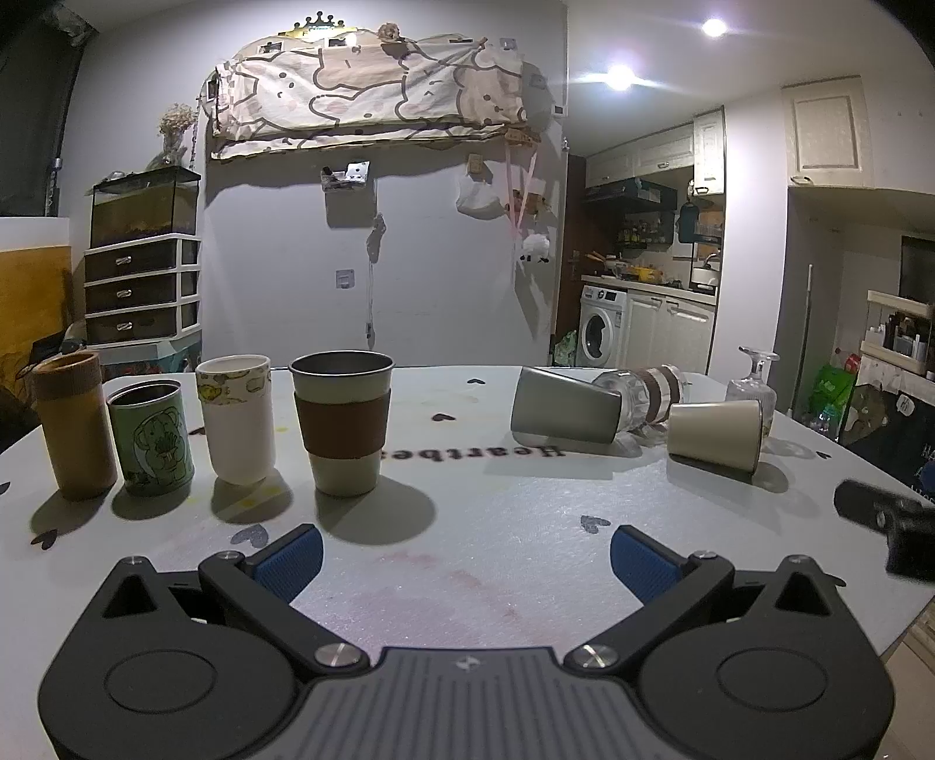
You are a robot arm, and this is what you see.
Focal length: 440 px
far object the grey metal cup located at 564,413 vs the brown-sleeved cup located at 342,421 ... the grey metal cup
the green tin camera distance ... 28.1 cm
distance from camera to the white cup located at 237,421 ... 29.8 cm
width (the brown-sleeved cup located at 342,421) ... 6.7 cm
